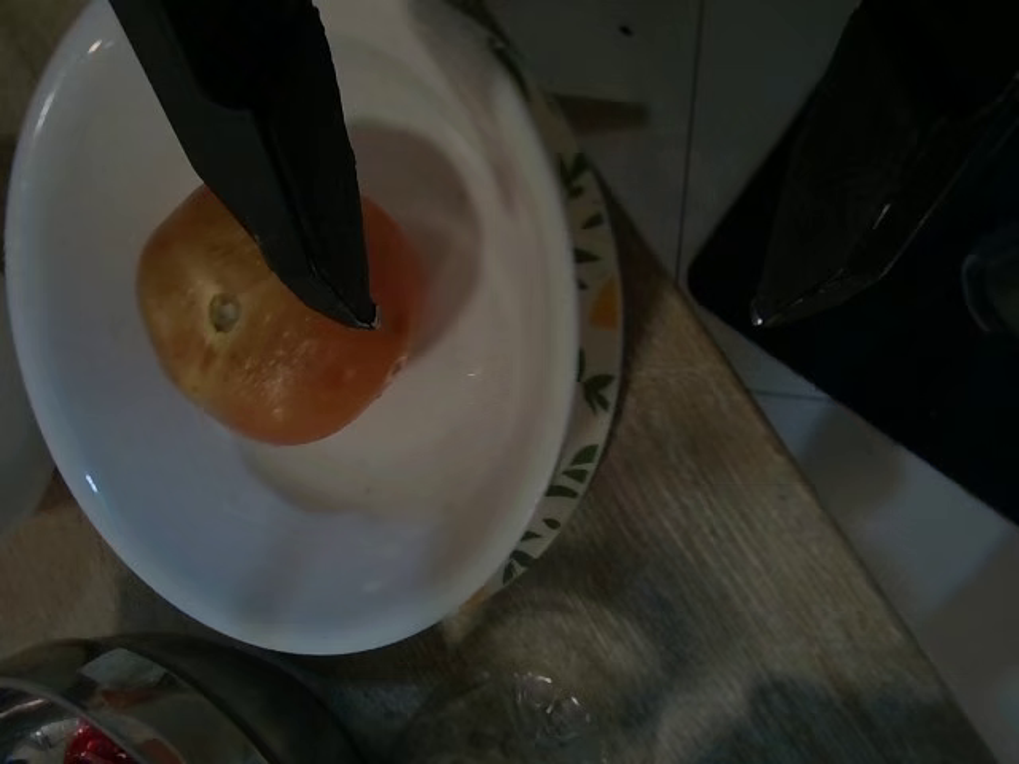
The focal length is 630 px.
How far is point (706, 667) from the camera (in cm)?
17.3
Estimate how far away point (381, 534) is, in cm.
17.8
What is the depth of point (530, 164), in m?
0.129
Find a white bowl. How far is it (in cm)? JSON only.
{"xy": [398, 543], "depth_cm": 17.3}
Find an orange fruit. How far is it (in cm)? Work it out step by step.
Pixel: (263, 341)
Endpoints: (141, 309), (420, 328)
Apparent size = sqrt((420 - 141)^2 + (328 - 309)^2) = 280 px
Actual size: about 7.0 cm
Distance from the camera = focal length * actual size / apparent size = 630 * 7.0 / 280 = 15.8 cm
